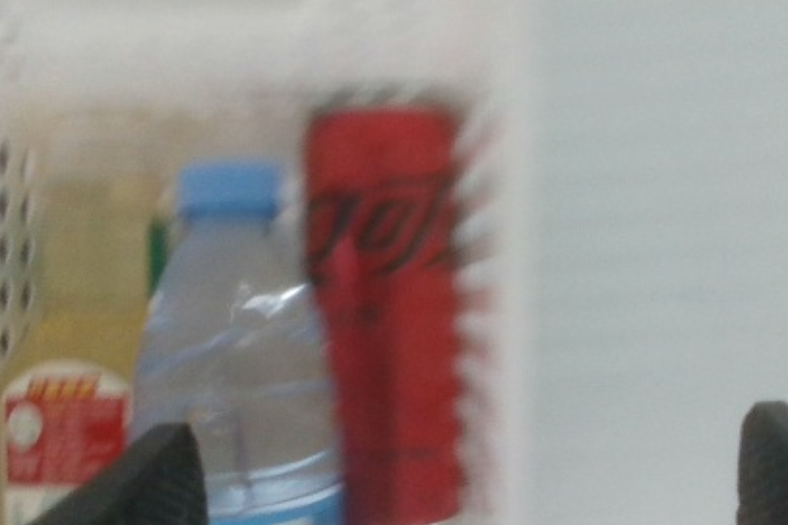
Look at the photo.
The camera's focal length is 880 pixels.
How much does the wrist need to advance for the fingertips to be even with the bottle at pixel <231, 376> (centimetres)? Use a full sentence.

For the fingertips to be even with the bottle at pixel <231, 376>, the arm must advance 10.9 cm.

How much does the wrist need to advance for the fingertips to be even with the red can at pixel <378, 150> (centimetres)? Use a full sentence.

For the fingertips to be even with the red can at pixel <378, 150>, the arm must advance 19.4 cm.

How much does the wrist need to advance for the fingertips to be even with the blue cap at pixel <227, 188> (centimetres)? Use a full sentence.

For the fingertips to be even with the blue cap at pixel <227, 188>, the arm must advance 14.0 cm.

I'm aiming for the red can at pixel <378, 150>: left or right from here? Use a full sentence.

To line up with the red can at pixel <378, 150>, the gripper must shift left.

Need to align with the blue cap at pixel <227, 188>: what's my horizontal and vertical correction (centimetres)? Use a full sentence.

To aim the arm at the blue cap at pixel <227, 188>, jog it 6.7 cm to the left and 0.1 cm up.

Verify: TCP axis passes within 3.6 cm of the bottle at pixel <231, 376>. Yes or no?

no

